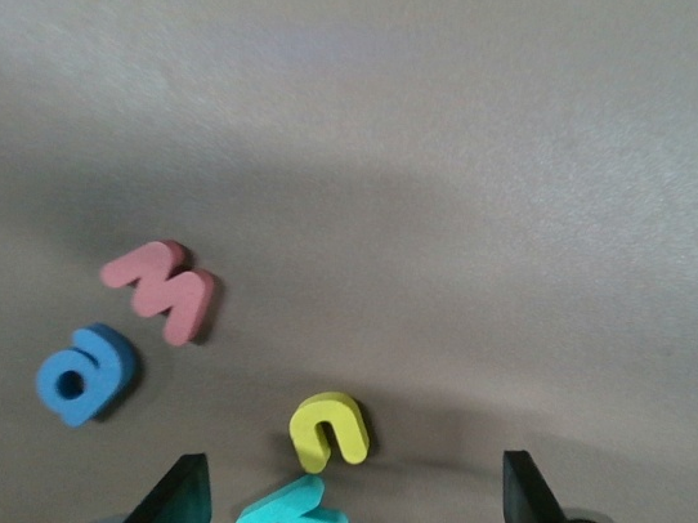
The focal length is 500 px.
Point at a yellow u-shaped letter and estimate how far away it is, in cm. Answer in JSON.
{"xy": [334, 407], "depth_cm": 16.3}
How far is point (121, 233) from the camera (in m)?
0.168
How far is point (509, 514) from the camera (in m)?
0.141
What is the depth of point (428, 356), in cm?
16.6
